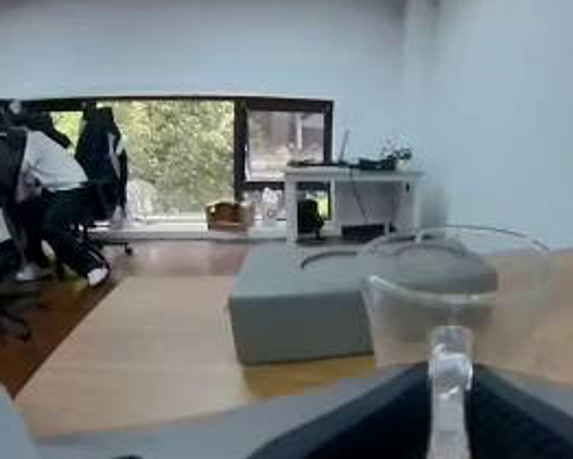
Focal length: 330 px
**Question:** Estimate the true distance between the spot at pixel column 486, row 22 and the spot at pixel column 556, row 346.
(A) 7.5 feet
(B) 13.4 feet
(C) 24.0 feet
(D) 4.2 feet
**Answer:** A

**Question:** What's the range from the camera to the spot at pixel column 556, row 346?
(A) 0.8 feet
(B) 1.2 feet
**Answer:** A

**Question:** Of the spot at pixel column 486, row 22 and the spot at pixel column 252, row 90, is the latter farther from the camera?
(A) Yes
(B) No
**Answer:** A

